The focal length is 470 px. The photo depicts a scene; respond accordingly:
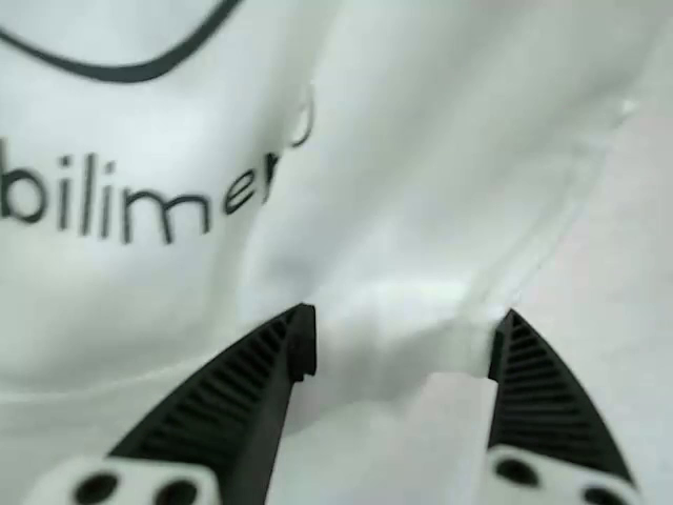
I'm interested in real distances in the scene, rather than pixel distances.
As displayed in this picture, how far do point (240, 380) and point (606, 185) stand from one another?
0.114 meters

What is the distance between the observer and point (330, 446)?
0.174 meters

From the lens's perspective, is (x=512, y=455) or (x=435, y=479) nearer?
(x=512, y=455)

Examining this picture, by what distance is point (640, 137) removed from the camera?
13.0 centimetres

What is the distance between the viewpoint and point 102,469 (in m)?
0.080

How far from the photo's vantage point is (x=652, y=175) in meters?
0.133

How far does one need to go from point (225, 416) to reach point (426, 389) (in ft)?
0.293

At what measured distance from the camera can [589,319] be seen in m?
0.152

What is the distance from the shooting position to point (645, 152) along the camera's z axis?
0.427 feet

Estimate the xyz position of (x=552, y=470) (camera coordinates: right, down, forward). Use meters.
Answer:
(0.036, 0.036, 0.079)

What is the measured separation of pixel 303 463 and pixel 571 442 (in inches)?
4.33

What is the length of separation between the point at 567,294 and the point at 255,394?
10.1 cm

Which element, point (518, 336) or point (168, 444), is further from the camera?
point (518, 336)

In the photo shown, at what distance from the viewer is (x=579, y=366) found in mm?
160

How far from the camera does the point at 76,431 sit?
0.154 meters

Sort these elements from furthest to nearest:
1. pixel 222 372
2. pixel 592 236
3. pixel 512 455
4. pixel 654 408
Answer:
1. pixel 654 408
2. pixel 592 236
3. pixel 222 372
4. pixel 512 455

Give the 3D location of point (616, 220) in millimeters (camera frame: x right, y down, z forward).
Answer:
(81, -9, 138)

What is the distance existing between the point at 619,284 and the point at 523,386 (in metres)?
0.067

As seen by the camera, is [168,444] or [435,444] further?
[435,444]

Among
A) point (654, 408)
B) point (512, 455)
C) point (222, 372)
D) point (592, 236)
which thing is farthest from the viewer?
point (654, 408)

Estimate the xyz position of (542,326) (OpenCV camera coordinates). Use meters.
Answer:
(0.066, 0.024, 0.153)

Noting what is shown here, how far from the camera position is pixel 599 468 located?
3.26 inches
